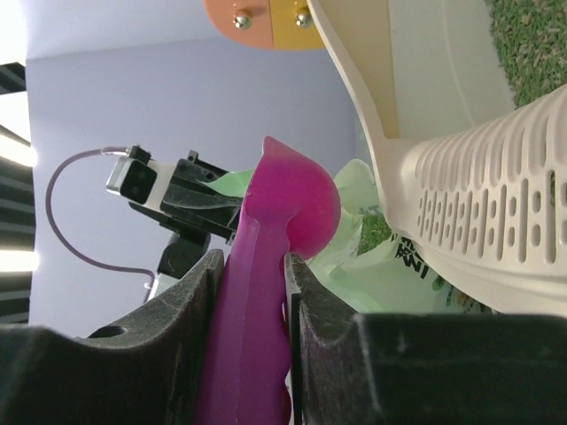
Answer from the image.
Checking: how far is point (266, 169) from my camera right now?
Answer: 18.3 centimeters
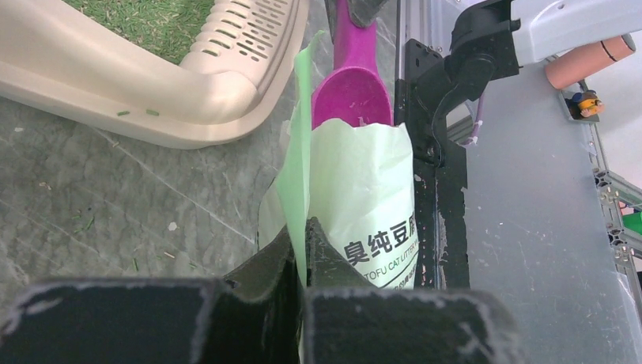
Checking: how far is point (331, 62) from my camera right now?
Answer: 42.8 centimeters
